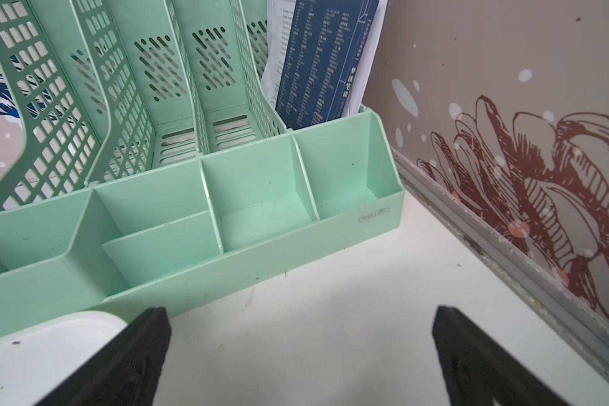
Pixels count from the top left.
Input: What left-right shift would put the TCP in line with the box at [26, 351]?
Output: Left: 0.194 m
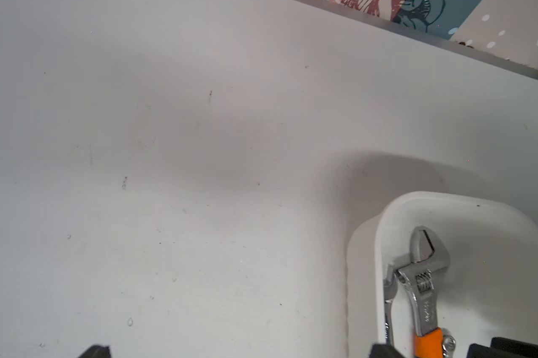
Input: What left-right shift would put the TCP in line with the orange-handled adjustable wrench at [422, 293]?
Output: Right: 0.173 m
